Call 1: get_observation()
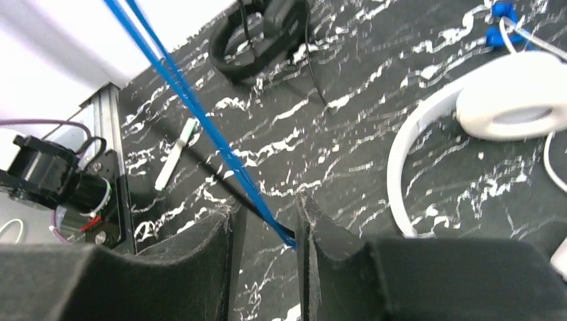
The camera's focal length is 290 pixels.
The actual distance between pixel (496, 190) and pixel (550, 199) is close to 0.037 metres.
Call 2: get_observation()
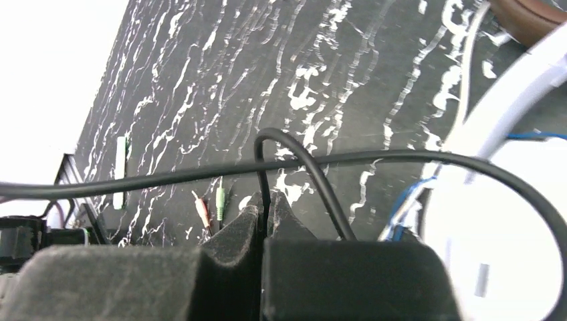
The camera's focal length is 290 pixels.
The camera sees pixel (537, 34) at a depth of 0.140 metres.
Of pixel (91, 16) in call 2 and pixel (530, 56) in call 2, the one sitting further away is pixel (91, 16) in call 2.
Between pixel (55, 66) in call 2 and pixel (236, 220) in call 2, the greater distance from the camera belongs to pixel (55, 66) in call 2.
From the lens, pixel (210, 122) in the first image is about 0.450 metres away.
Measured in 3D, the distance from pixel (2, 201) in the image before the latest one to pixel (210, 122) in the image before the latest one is 0.541 metres.
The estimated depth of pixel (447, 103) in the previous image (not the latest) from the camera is 0.281 metres.
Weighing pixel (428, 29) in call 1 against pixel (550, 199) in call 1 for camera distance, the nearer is pixel (550, 199) in call 1.
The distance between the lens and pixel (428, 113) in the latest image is 0.191 metres.
